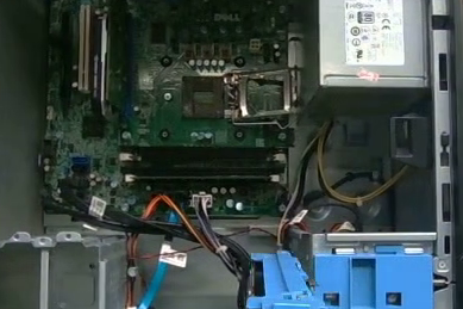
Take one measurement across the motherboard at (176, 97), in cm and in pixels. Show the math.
Physical size ≈ 24.8 cm
Opposite edges: (47, 91), (294, 103)
Size in the image = √((294 - 47)² + (103 - 91)²) = 247 px
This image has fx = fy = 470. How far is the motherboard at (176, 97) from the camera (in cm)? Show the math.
Depth = focal length · physical size / size in the image = 470 · 24.8 / 247 = 47.2 cm
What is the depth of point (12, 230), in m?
0.396
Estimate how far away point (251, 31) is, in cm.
48.1
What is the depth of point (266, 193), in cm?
47.1
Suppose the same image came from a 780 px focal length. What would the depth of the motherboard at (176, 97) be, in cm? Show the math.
Depth = focal length · physical size / size in the image = 780 · 24.8 / 247 = 78.3 cm
